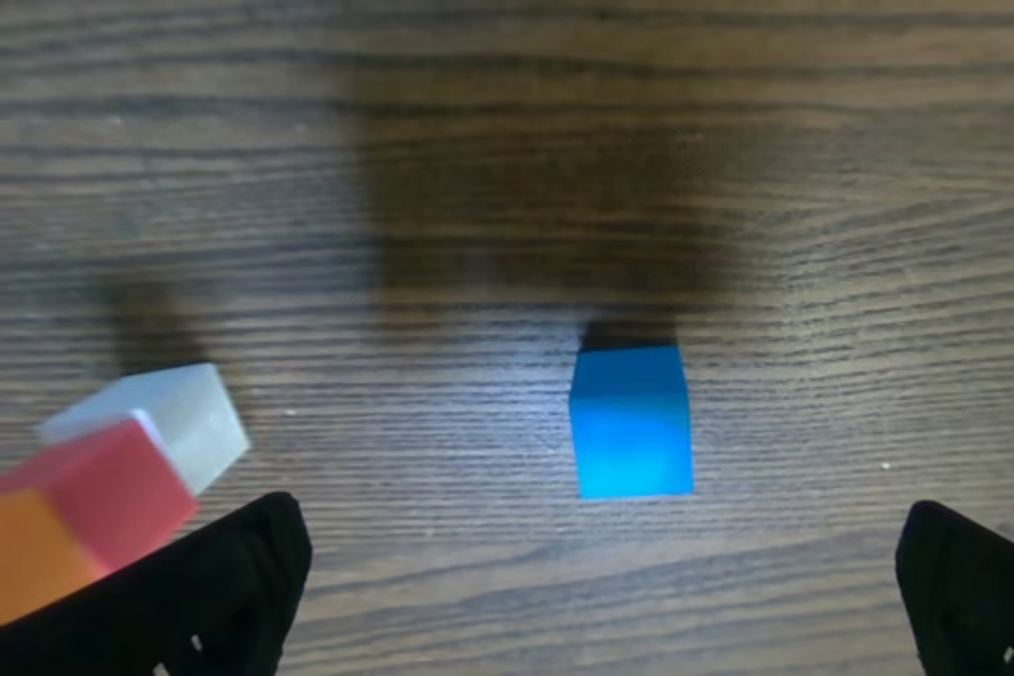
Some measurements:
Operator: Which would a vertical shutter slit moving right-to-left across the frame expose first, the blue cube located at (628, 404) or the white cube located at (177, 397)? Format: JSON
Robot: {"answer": "the blue cube"}
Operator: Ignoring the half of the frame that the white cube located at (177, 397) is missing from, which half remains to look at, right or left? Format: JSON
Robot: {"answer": "left"}
